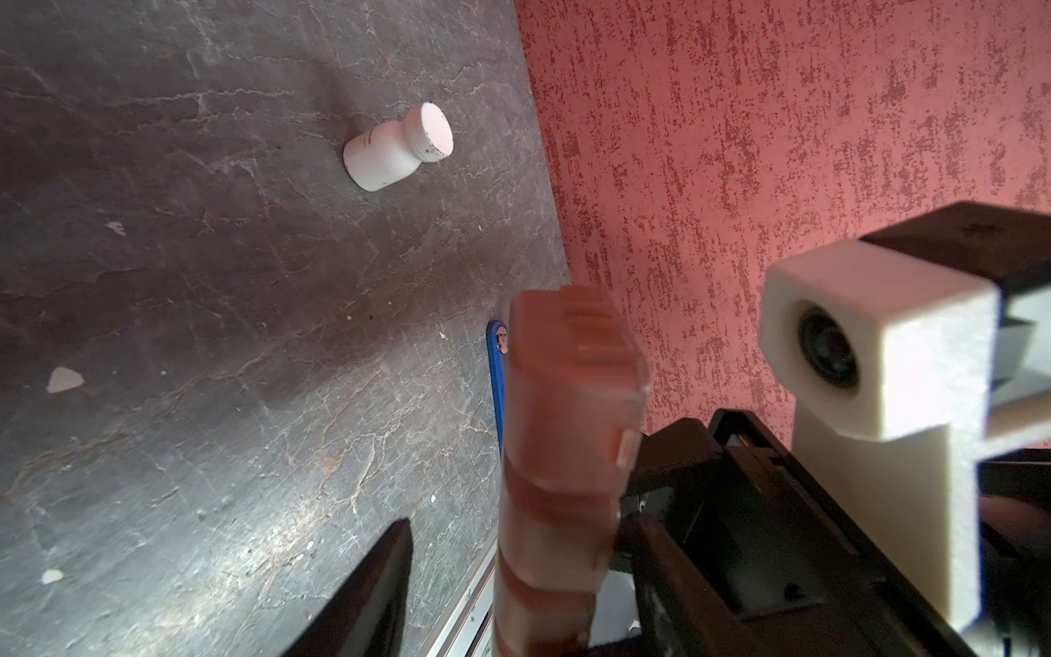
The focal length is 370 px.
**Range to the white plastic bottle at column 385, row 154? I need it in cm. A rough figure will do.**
25

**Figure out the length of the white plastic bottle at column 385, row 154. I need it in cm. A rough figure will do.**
8

